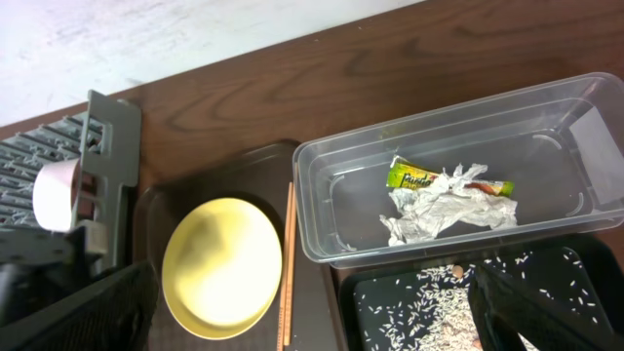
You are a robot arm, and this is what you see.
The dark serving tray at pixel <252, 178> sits 15 in from the gripper's fingertips.
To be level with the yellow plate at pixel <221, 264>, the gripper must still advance 11 in.
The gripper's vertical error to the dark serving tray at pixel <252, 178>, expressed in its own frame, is 5 in down.
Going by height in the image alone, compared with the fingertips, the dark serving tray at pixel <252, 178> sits higher.
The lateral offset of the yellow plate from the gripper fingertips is 5 in left.
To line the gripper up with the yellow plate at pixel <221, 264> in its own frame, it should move 5 in left and 9 in down.
